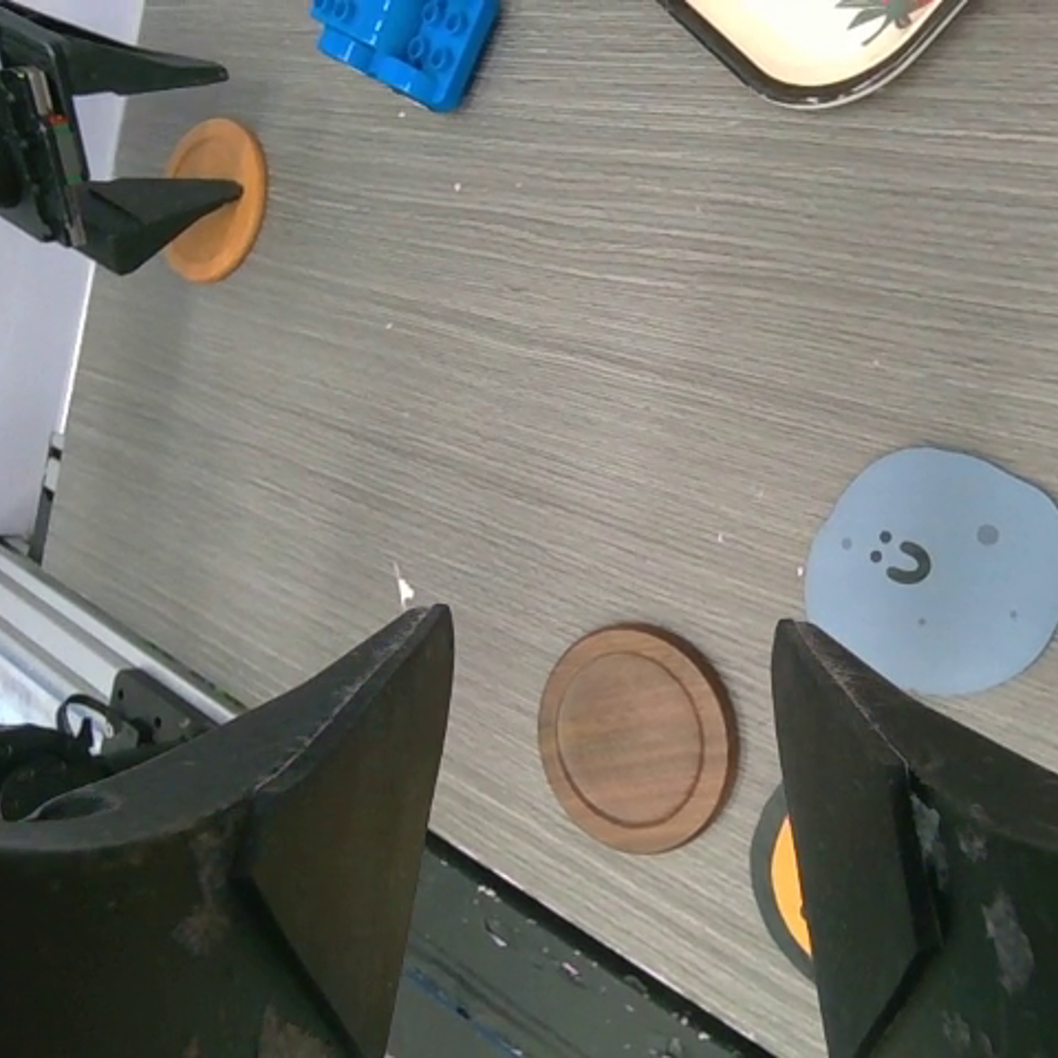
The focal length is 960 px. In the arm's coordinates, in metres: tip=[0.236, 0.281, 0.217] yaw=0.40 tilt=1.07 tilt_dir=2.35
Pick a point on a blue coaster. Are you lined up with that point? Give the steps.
Blue coaster: pixel (944, 563)
Spot straight below the gripper: (945, 619)
Error right in the image ≈ 0.000 m
Error up in the image ≈ 0.018 m
Image right, in the arm's axes = (cos(yaw), sin(yaw)) = (cos(0.40), sin(0.40)) = (0.921, 0.389)
Image up, in the arm's axes = (-sin(yaw), cos(yaw)) = (-0.389, 0.921)
Move = error right × image right + error up × image up = 0.000 × (0.921, 0.389) + 0.018 × (-0.389, 0.921) = (-0.007, 0.017) m
New position = tip + move = (0.236, 0.281) + (-0.007, 0.017) = (0.229, 0.298) m
Length of the move = √((-0.007)² + 0.017²) = 0.018 m
Lined up (within 0.02 m)? 0.018 < 0.02, so yes
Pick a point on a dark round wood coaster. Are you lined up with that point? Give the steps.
Dark round wood coaster: pixel (633, 704)
Spot straight below the gripper: (945, 619)
Error right in the image ≈ -0.119 m
Error up in the image ≈ -0.035 m
Image right, in the arm's axes = (cos(yaw), sin(yaw)) = (cos(0.40), sin(0.40)) = (0.921, 0.389)
Image up, in the arm's axes = (-sin(yaw), cos(yaw)) = (-0.389, 0.921)
Move = error right × image right + error up × image up = -0.119 × (0.921, 0.389) + (-0.035) × (-0.389, 0.921) = (-0.096, -0.079) m
New position = tip + move = (0.236, 0.281) + (-0.096, -0.079) = (0.140, 0.202) m
Length of the move = √((-0.096)² + (-0.079)²) = 0.124 m
Lined up (within 0.02 m)? 0.124 ≥ 0.02, so no
